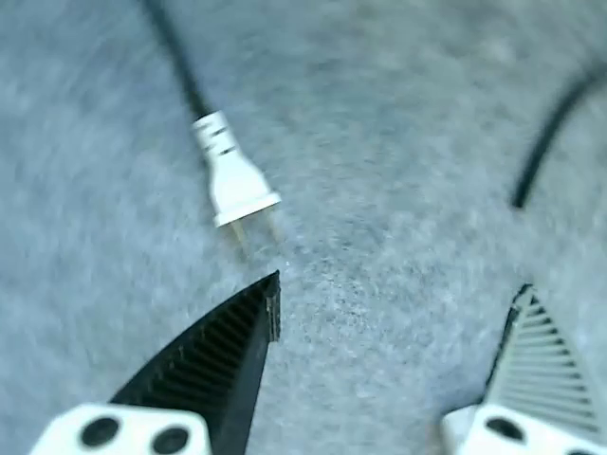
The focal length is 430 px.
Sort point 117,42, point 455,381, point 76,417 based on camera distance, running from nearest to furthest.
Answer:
point 76,417 → point 117,42 → point 455,381

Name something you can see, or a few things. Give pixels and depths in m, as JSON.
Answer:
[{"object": "loose white two-prong plug", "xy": [234, 183], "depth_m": 0.157}]

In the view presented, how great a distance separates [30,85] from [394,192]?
5.31 inches

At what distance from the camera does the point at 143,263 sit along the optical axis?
16.2 cm

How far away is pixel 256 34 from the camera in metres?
0.150

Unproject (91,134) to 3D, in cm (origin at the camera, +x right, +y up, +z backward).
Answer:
(-7.5, 3.3, -15.3)

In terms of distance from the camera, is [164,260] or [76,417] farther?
[164,260]

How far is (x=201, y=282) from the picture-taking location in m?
0.165

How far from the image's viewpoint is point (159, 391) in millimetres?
84

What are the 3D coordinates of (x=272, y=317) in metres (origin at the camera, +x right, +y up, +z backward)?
(-0.009, -0.026, -0.125)

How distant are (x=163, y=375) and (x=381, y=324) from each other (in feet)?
0.343

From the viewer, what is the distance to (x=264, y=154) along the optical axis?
0.157 meters

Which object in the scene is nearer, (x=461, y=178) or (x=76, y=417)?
(x=76, y=417)

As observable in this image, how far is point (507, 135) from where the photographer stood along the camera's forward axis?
0.161 m

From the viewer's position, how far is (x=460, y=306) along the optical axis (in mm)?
173

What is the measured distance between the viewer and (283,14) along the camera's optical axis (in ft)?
0.489

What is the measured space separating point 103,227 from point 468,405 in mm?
164

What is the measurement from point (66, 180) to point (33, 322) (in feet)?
0.188
